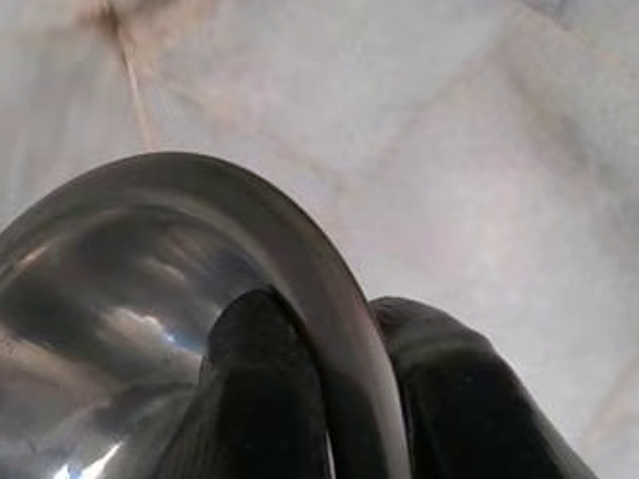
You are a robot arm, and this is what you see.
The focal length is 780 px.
Q1. How much distance separates the camera from the metal bowl at <82, 452>? I need it in mm. A rough figure will do.
A1. 156 mm

Q2. Pick the nearer of the spot at <280, 93> and the spot at <346, 414>.
A2. The spot at <346, 414>

Q3. How far is it from the spot at <280, 93> over to the metal bowl at <82, 452>? I need it in mm. A rough figure will do.
A3. 573 mm

Q4. Out of the spot at <248, 230> and the spot at <408, 169>, which one is the farther away?
A4. The spot at <408, 169>

Q5. Can you tell how far the spot at <516, 41> is from the camera? I need it in mm. A rough figure will do.
A5. 740 mm

Q6. Estimate the true distance between the spot at <122, 294> and the spot at <408, 169>. I need it in mm. A rough figure will do.
A6. 583 mm

Q7. Need depth of the spot at <93, 145> from the camera. I need it in mm. A rough figure will do.
A7. 672 mm

